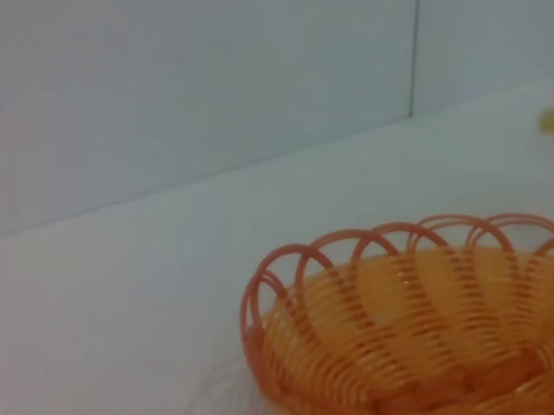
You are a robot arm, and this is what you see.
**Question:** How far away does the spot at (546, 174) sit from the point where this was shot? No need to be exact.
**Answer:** 56 cm

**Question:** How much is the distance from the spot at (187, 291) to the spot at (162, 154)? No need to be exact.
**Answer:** 14 cm

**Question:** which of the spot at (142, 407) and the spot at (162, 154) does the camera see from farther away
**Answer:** the spot at (162, 154)

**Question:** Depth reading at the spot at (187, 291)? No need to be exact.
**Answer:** 40 cm

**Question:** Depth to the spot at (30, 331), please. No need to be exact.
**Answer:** 37 cm

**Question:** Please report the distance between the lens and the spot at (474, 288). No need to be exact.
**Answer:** 34 cm

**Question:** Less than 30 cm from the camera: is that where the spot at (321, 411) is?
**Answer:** yes

